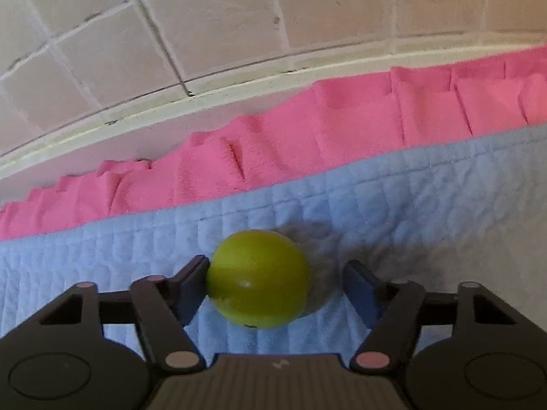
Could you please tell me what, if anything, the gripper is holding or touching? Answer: Possibly touching the round green object
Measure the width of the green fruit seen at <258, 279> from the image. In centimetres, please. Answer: About 4.4 cm across.
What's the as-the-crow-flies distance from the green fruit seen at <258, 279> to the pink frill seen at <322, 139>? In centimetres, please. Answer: 9.9 cm
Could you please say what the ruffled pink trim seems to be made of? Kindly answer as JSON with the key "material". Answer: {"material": "fabric"}
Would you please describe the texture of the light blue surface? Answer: Quilted, with a stitched pattern
